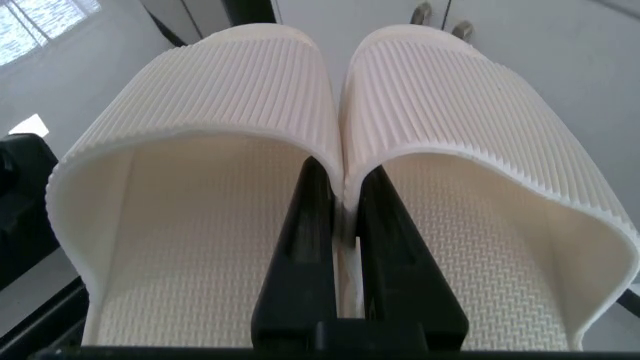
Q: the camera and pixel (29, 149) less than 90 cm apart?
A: Yes.
